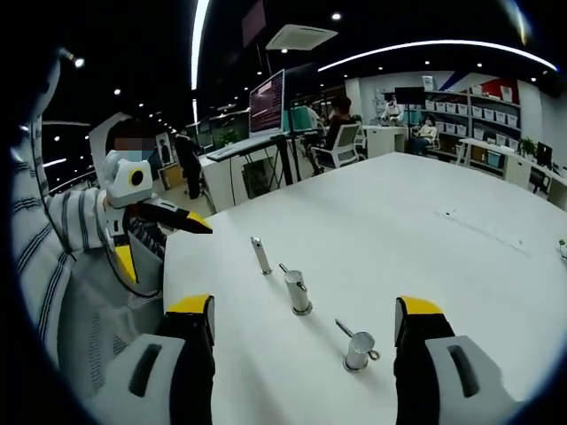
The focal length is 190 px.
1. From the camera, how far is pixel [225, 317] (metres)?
The range from the camera to pixel [225, 317] is 0.221 metres.
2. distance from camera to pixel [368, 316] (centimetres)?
The camera is separated from pixel [368, 316] by 19.2 centimetres.
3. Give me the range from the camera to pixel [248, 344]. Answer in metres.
Measured from the camera, pixel [248, 344] is 0.182 metres away.
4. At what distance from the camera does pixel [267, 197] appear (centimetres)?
Looking through the camera, pixel [267, 197] is about 58.6 centimetres away.
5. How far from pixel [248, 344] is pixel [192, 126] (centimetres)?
Taking depth into account, pixel [192, 126] and pixel [248, 344] are 586.0 centimetres apart.
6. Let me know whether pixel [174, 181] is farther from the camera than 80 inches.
yes
